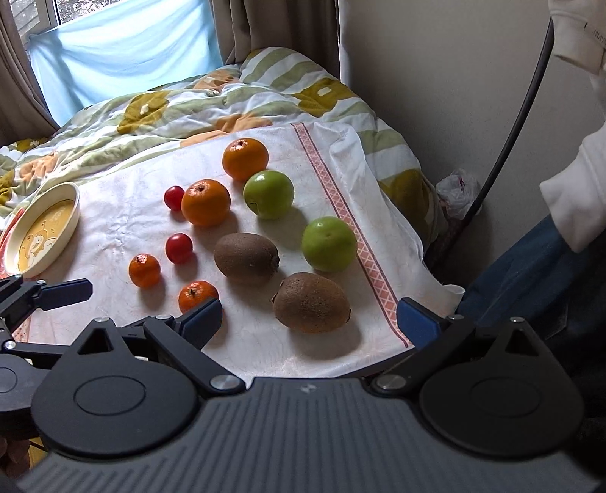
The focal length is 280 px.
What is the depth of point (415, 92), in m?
0.849
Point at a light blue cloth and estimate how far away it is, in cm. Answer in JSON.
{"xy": [129, 47], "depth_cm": 106.8}
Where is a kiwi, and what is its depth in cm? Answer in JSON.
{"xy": [308, 302], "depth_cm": 21.6}
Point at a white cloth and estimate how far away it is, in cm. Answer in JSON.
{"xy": [125, 220], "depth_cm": 34.0}
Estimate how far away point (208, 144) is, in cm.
44.0
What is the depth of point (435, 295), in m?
0.193
